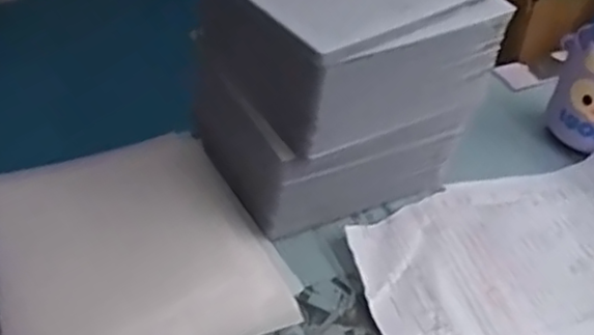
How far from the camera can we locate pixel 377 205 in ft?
2.079

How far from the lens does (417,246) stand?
0.605 m

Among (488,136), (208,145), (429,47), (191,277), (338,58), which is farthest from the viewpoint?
(488,136)

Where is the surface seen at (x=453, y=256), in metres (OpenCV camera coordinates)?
(0.129, 0.073, 0.599)

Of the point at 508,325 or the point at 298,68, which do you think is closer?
the point at 298,68

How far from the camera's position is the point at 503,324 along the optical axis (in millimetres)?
559

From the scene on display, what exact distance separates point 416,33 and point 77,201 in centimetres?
30.8

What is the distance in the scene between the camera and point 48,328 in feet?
1.678

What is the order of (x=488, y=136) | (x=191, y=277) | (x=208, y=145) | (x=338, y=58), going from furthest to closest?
1. (x=488, y=136)
2. (x=208, y=145)
3. (x=191, y=277)
4. (x=338, y=58)

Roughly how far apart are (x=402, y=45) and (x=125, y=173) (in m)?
0.270

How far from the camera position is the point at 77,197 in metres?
0.600

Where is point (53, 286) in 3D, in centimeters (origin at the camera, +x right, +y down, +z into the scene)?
(-18.0, 8.8, 53.8)

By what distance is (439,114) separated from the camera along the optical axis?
570 mm

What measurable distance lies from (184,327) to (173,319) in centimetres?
1.1

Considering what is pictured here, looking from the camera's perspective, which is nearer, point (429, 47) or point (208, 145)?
point (429, 47)

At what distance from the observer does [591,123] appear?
2.242ft

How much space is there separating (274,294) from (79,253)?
0.156 m

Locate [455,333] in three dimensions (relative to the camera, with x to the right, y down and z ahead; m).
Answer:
(0.118, 0.123, 0.545)

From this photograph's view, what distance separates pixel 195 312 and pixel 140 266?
6.3 centimetres

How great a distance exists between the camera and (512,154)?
0.796 m

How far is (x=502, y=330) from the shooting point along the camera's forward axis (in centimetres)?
55.4

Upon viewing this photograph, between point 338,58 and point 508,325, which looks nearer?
point 338,58

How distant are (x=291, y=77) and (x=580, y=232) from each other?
31.1 cm
